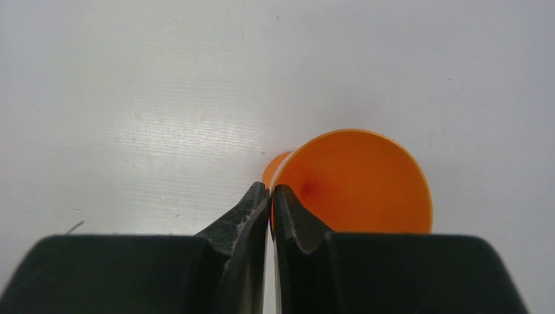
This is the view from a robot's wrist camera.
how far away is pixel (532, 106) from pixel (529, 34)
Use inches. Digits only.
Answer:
3.4
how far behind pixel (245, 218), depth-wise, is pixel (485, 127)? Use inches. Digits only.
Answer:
9.3
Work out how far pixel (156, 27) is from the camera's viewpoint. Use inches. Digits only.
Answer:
12.4
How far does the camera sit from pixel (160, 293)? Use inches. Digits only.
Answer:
1.2
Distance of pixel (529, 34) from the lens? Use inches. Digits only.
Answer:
13.2
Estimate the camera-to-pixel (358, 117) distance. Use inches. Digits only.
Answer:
12.8
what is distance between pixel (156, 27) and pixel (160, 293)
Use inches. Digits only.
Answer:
13.7
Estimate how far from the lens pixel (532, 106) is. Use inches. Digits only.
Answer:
13.2
